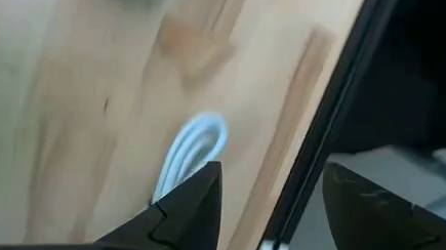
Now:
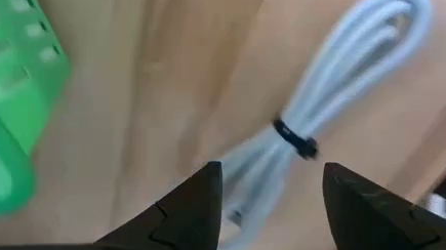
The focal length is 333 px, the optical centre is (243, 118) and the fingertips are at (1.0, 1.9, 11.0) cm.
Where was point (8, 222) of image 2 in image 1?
out of view
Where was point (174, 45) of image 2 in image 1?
[59, 173]
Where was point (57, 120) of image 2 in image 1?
out of view
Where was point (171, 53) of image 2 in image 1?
[57, 179]
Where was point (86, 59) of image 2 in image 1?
out of view
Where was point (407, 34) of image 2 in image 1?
[214, 144]
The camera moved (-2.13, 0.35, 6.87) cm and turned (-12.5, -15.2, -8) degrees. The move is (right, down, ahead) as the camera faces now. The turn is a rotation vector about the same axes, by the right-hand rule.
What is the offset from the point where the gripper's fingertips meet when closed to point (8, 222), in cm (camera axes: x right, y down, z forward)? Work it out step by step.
Match in image 1: out of view, so can't triangulate
Estimated depth ~ 14.5 cm
Right of the camera ~ -10.4 cm
Down from the camera ~ 4.6 cm
Offset = (right, down, depth) - fingertips = (-10.4, 4.6, 14.5) - (1.0, 1.9, 11.0) = (-11.4, 2.7, 3.5) cm
Between the fingers? no
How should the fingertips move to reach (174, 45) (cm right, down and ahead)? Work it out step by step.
Match in image 1: (59, 173)
Lens distortion: small
Corrected for the turn = (59, 173) rotated by (12.5, 15.2, 8) degrees = (162, 80)
Parallax in y = 80 - 45 = 35 px
Pixels from centre = 80 - 118 = -38 px
Depth = (focal length * move down - pixels from centre * move ahead) / parallax = (333 * 0.35 - (-38) * 6.87) / 35 = (116.55 - (-261.06)) / 35 = 377.61 / 35 = 10.8 cm
Right of the camera = (x - centre x) * depth / focal length = (174 - 243) * 10.8 / 333 = -2.2 cm
Down from the camera = (y - centre y) * depth / focal length = (45 - 118) * 10.8 / 333 = -2.4 cm
Offset = (right, down, depth) - fingertips = (-2.2, -2.4, 10.8) - (1.0, 1.9, 11.0) = (-3.2, -4.3, -0.2) cm
Between the fingers? no
